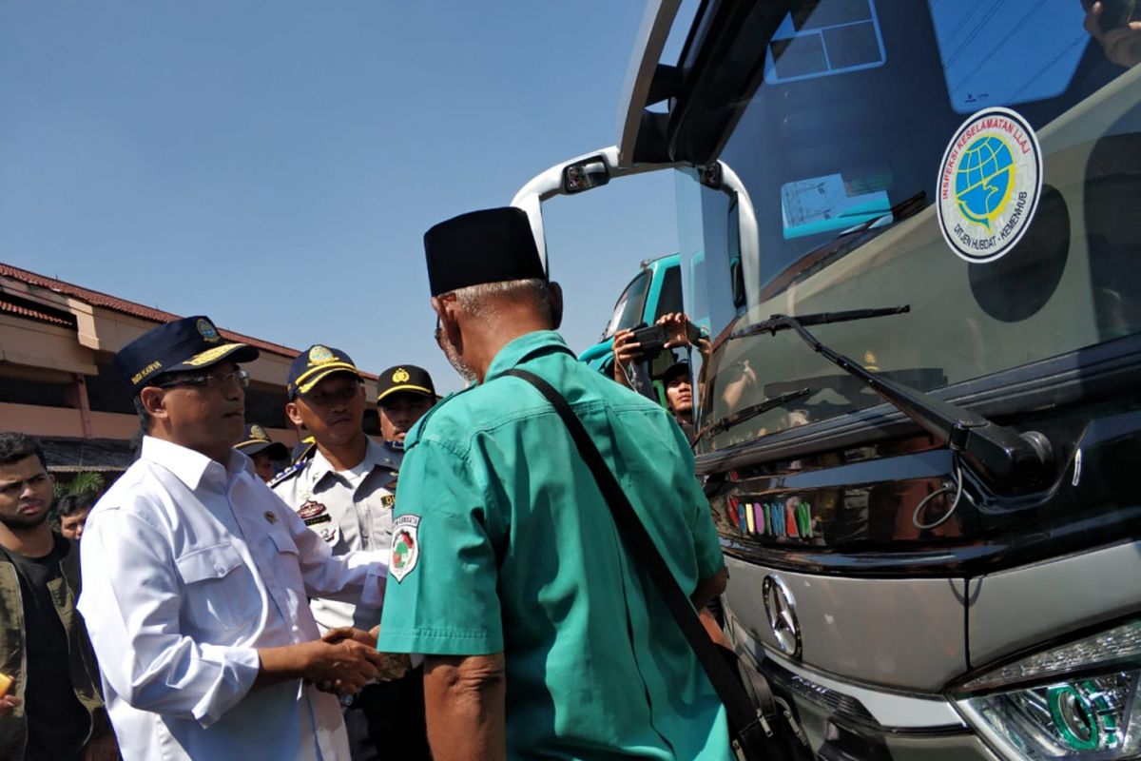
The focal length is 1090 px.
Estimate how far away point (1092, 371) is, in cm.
135.6
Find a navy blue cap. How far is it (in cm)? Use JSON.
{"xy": [177, 350], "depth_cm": 200.4}
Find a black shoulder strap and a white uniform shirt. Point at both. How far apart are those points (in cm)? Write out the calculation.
Black shoulder strap: pixel (652, 561), depth: about 147.9 cm
White uniform shirt: pixel (343, 516), depth: about 269.0 cm
Offset in the image plane: about 68.0 cm
Depth offset = 269.0 - 147.9 = 121.1 cm
Total distance = sqrt(offset in the image plane^2 + depth offset^2) = sqrt(68.0^2 + 121.1^2) = 138.9 cm
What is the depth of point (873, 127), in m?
1.850
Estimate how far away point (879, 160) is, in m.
1.817
